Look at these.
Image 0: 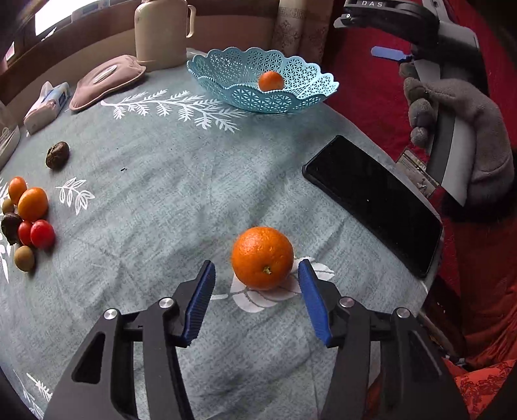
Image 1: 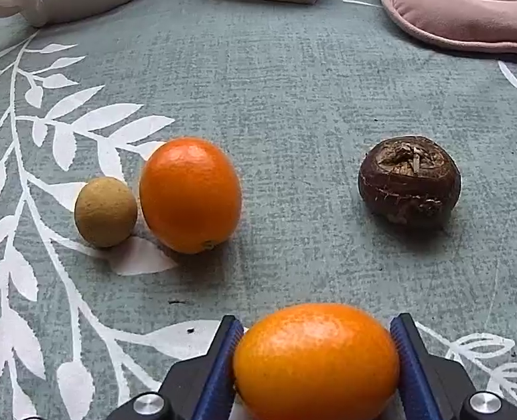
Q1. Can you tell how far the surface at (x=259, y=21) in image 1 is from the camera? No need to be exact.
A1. About 26 centimetres from the camera.

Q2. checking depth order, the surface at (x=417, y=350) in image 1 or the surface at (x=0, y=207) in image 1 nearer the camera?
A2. The closer one is the surface at (x=417, y=350) in image 1.

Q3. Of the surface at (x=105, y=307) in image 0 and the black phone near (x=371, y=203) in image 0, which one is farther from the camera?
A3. The black phone near (x=371, y=203) in image 0 is the more distant one.

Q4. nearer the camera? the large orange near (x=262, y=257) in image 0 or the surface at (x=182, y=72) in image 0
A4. The large orange near (x=262, y=257) in image 0 is closer.

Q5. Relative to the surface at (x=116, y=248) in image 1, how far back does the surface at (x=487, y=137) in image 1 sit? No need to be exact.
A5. About 3 centimetres further away.

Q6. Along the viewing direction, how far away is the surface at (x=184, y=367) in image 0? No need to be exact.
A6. Roughly 9 centimetres.

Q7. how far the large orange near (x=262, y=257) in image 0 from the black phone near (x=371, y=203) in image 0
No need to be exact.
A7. Best guess: 12 centimetres.

